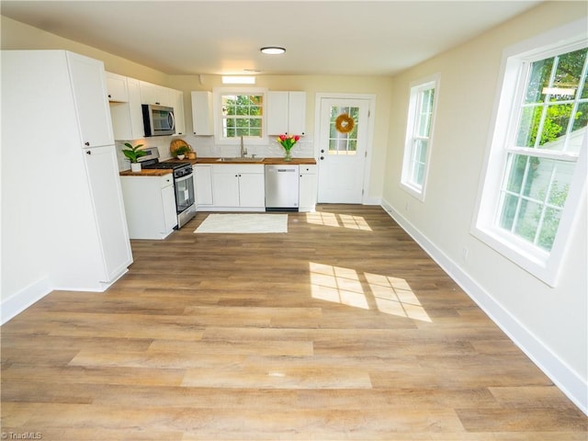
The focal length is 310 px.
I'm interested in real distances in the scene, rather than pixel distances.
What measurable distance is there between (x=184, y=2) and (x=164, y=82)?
3.81m

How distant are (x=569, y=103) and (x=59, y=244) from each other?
13.7 ft

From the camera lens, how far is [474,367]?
2.05 metres

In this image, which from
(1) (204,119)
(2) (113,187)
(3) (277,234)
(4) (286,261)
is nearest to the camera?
(2) (113,187)

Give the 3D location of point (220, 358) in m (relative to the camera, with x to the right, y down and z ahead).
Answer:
(-0.50, 0.94, 2.11)

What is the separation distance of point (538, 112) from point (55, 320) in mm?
4111

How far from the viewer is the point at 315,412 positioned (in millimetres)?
1720

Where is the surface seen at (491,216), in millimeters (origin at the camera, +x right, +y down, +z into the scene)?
(1792, -38, 2824)

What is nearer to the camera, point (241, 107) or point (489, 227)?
point (489, 227)

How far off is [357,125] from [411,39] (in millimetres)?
2805

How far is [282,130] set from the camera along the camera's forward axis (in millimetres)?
5660

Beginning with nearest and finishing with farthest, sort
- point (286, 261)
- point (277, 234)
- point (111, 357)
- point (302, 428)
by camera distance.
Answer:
point (302, 428)
point (111, 357)
point (286, 261)
point (277, 234)

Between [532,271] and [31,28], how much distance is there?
14.8ft

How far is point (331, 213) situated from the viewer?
18.4 ft

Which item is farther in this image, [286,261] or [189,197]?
[189,197]

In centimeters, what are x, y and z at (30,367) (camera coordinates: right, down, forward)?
(-170, 95, 201)

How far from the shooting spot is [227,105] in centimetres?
576

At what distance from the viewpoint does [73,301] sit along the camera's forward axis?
2768 millimetres

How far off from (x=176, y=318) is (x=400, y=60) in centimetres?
409

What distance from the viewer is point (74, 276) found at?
2.93 metres

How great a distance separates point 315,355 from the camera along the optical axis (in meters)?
2.16

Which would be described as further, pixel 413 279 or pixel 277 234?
pixel 277 234

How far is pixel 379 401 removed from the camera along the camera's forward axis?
1.79 metres
